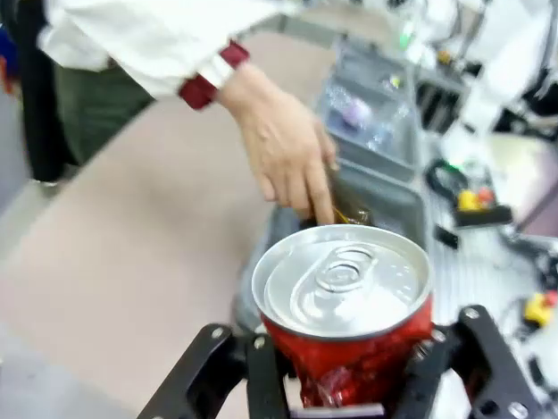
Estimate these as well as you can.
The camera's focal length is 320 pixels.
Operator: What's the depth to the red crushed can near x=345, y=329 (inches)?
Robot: It's 3.7in away.
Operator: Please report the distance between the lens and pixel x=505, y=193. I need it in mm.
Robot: Depth: 888mm.
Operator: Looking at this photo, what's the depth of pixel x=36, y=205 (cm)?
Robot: 132.2cm, roughly.
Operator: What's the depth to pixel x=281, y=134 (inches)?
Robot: Pixel x=281, y=134 sits about 13.0in away.
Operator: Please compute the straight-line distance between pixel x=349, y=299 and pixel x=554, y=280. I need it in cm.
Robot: Around 97.9cm, point to point.
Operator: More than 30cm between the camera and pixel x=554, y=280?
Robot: Yes.
